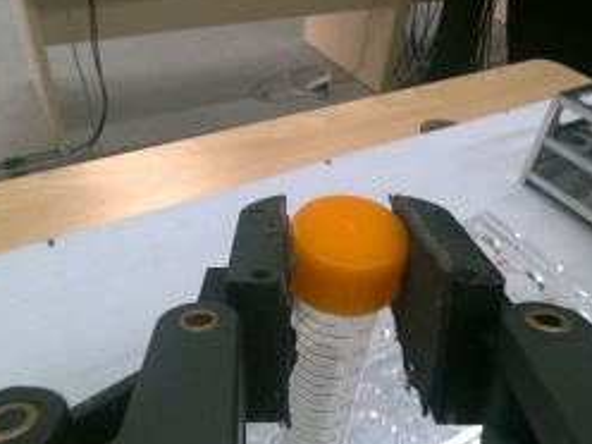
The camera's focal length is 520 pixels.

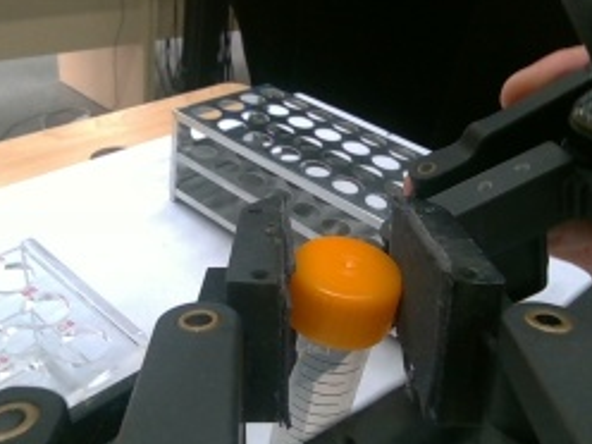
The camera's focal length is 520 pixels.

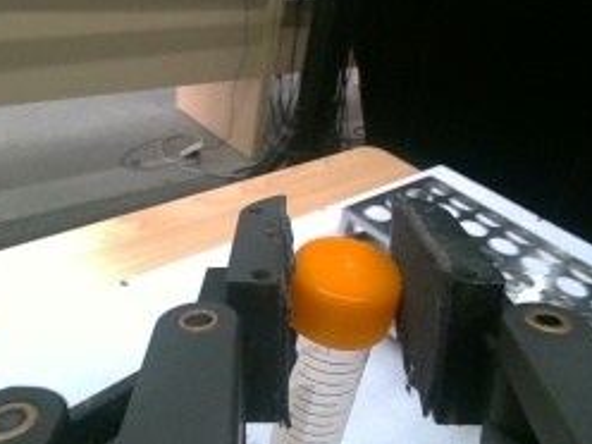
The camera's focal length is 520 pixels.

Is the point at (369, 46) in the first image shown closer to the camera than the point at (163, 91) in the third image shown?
Yes
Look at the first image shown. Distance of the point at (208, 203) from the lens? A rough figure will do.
Approximately 1 foot
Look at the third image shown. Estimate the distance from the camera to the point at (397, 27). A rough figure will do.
Approximately 4 feet
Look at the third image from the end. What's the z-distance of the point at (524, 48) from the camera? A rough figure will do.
Approximately 5 feet
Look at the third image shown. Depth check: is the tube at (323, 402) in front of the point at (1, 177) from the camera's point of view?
Yes
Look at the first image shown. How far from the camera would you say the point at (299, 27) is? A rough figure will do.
Approximately 8 feet
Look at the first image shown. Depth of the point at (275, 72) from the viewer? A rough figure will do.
Approximately 7 feet
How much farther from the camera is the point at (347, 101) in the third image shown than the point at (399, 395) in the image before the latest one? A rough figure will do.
5 feet
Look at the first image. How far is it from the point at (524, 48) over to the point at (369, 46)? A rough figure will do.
Approximately 2 feet
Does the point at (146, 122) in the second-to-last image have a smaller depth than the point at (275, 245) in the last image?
No
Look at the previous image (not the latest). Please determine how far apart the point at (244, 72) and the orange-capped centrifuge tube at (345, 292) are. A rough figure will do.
Approximately 5 feet
